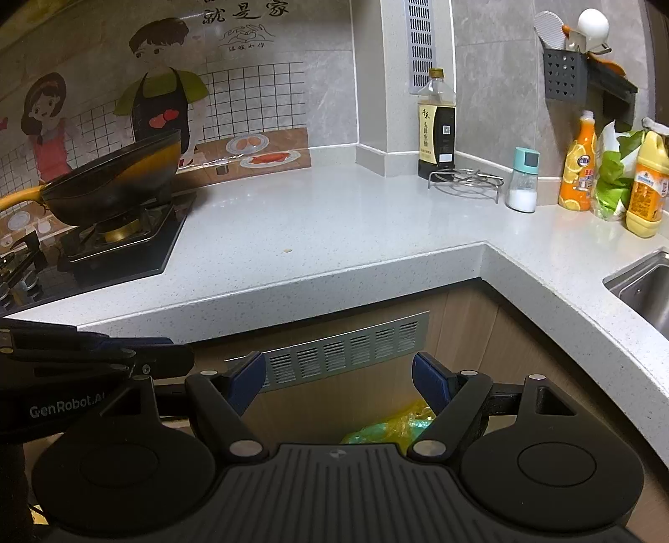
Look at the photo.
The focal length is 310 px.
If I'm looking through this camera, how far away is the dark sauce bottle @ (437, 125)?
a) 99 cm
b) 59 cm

b

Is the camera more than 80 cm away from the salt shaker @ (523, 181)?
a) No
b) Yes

a

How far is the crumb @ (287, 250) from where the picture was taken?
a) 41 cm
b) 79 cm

a

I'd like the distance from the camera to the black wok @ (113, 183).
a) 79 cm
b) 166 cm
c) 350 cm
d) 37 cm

d

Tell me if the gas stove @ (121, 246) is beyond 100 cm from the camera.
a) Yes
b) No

b

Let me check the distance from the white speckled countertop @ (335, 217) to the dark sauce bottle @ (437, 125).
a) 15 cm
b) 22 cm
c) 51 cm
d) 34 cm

d

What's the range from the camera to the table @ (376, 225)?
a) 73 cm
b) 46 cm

b

